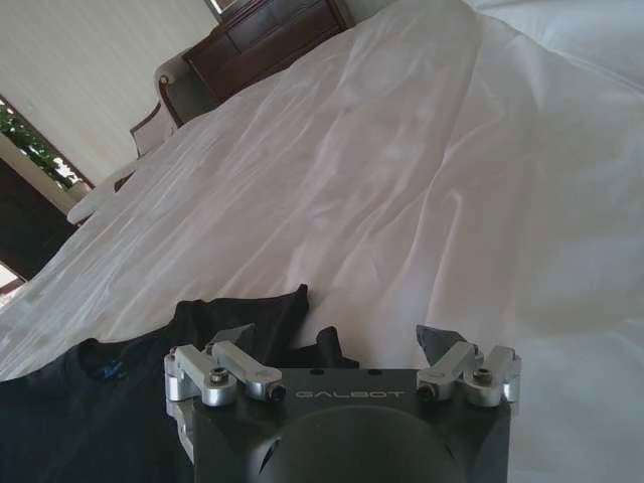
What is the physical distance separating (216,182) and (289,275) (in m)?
0.415

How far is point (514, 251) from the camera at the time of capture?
255 millimetres

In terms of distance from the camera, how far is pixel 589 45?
0.345 m

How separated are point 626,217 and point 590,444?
0.473ft

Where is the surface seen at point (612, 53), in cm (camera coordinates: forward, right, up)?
(31.2, 23.4, 15.1)

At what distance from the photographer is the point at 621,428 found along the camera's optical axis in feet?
0.537

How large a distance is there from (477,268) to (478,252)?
14mm

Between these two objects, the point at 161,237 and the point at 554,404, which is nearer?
the point at 554,404

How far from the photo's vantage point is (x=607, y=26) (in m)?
0.331

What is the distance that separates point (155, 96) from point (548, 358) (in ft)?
12.821

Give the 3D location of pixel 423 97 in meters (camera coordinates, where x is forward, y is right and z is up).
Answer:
(0.531, 0.142, 0.199)

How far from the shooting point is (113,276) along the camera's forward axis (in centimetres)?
65.5

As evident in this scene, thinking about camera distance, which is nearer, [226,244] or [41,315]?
[226,244]

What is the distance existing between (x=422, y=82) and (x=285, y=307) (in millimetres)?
411

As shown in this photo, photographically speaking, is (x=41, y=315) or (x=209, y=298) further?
(x=41, y=315)

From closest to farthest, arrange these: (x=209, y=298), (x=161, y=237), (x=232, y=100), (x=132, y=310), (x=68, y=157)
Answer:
1. (x=209, y=298)
2. (x=132, y=310)
3. (x=161, y=237)
4. (x=232, y=100)
5. (x=68, y=157)

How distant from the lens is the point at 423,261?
28.3 centimetres

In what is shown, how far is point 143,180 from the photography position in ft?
3.966

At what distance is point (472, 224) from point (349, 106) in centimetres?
42.7

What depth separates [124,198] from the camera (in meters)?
1.134

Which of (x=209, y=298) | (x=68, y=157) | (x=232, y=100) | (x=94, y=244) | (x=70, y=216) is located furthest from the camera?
(x=68, y=157)

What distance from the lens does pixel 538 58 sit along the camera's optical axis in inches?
17.71

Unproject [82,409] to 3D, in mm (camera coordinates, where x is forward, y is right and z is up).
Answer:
(409, -247, -173)
